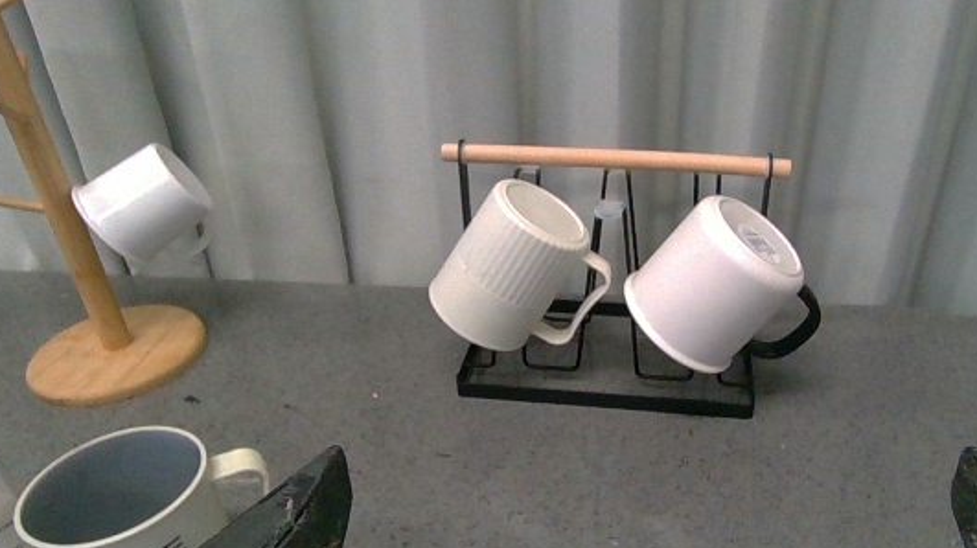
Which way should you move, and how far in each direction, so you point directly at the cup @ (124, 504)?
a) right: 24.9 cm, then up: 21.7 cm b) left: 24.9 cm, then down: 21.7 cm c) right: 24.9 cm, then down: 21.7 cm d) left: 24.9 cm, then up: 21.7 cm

b)

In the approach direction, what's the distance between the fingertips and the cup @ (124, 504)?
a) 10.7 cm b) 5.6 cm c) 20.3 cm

c)

